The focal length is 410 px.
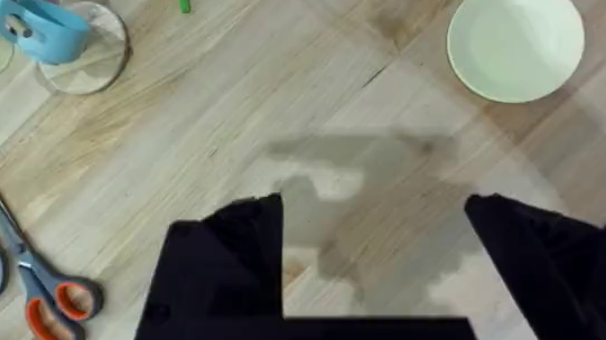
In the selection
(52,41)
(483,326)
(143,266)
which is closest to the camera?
(52,41)

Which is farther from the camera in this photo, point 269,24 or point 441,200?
point 269,24

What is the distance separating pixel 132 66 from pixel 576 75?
427 millimetres

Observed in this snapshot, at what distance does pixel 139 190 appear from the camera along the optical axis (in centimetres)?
41.3

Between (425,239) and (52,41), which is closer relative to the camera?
(52,41)

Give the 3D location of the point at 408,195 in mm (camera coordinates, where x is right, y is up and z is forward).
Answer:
(98, -24, 387)

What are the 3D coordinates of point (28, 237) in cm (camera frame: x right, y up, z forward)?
(-29.3, -7.2, 42.1)

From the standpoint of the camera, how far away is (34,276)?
1.338ft

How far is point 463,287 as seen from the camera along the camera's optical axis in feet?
1.23

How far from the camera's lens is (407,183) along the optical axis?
38.7 cm

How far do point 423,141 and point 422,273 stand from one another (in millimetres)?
122

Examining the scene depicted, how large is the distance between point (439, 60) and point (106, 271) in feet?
1.28

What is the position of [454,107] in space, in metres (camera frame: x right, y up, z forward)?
(0.140, 0.058, 0.388)

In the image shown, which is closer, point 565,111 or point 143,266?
point 565,111

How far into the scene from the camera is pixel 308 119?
40.1 centimetres

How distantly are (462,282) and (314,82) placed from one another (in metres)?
0.23

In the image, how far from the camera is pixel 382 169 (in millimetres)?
390

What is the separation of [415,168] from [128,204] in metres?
0.29

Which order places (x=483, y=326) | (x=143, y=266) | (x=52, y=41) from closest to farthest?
(x=52, y=41)
(x=483, y=326)
(x=143, y=266)

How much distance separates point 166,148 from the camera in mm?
413

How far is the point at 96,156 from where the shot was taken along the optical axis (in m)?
0.42

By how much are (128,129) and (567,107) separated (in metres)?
0.42

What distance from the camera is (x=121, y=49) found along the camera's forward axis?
1.368 ft
